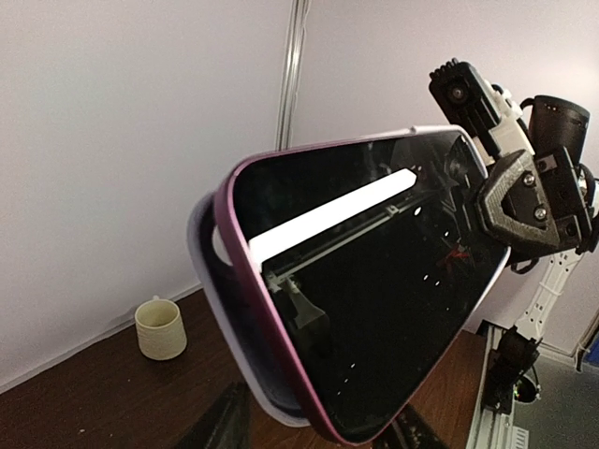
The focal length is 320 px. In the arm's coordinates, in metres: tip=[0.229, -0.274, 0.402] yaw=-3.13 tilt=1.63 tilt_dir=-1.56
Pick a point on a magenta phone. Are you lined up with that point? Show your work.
Magenta phone: at (365, 261)
Going straight down, the gripper lands at: (311, 397)
Error right in the image ≈ 0.007 m
Error up in the image ≈ 0.000 m
Image right, in the arm's axes = (cos(yaw), sin(yaw)) = (cos(-3.13), sin(-3.13)) = (-1.000, -0.012)
Image up, in the arm's axes = (-sin(yaw), cos(yaw)) = (0.012, -1.000)
Move = error right * image right + error up * image up = 0.007 * (-1.000, -0.012) + 0.000 * (0.012, -1.000) = (-0.007, 0.000) m
Goal = tip + move = (0.229, -0.274) + (-0.007, 0.000) = (0.222, -0.274) m
Length of the move = sqrt((-0.007)^2 + 0.000^2) = 0.007 m
Lined up (within 0.02 m)? 0.007 < 0.02, so yes
